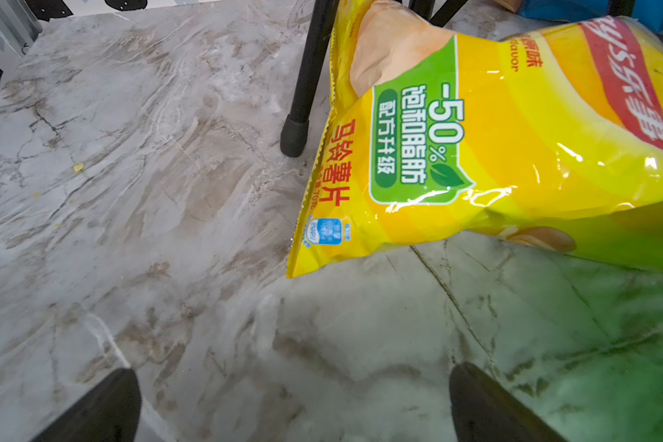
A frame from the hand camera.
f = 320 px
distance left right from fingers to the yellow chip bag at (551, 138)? 0.093 meters to the right
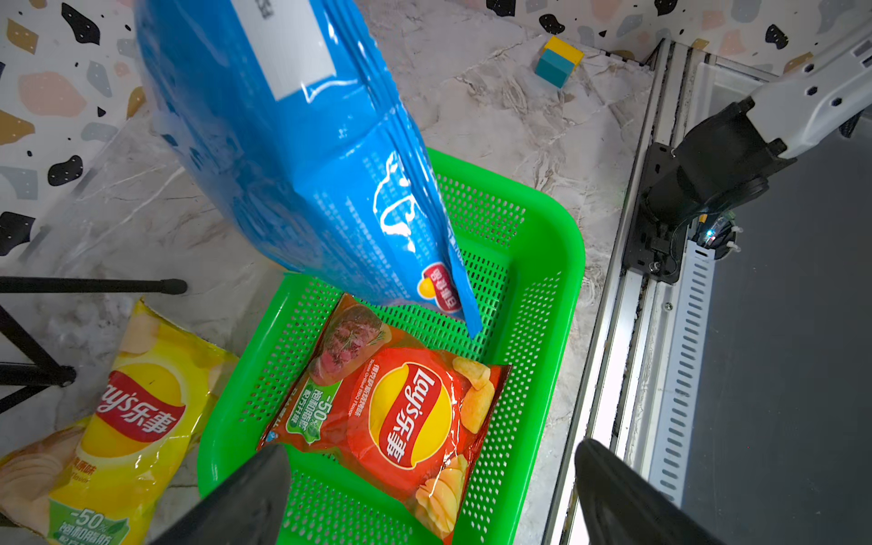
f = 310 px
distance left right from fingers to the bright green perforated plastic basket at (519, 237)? 0.105 meters to the right
